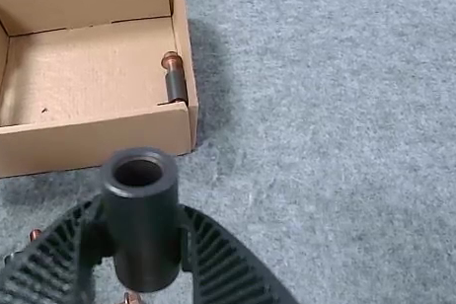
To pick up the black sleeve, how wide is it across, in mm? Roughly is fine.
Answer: roughly 20 mm
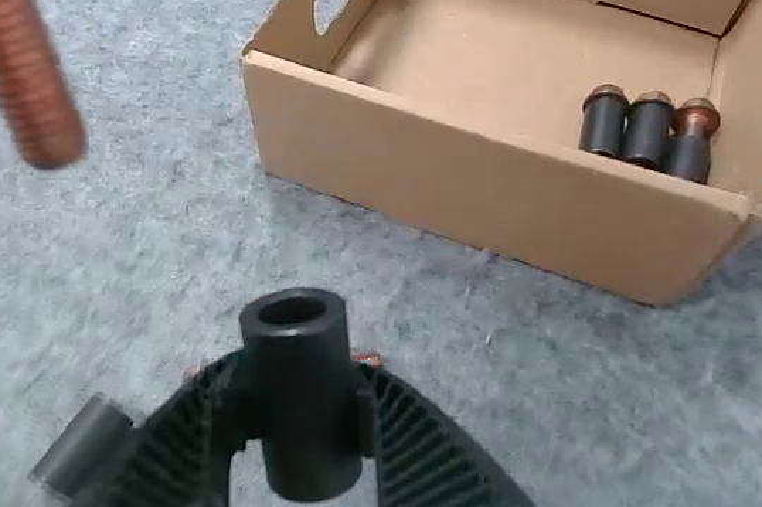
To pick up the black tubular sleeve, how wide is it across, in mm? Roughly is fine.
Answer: roughly 23 mm
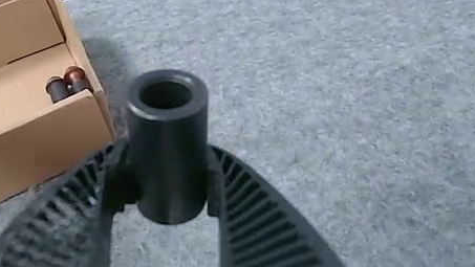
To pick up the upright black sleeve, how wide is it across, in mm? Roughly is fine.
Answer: roughly 20 mm
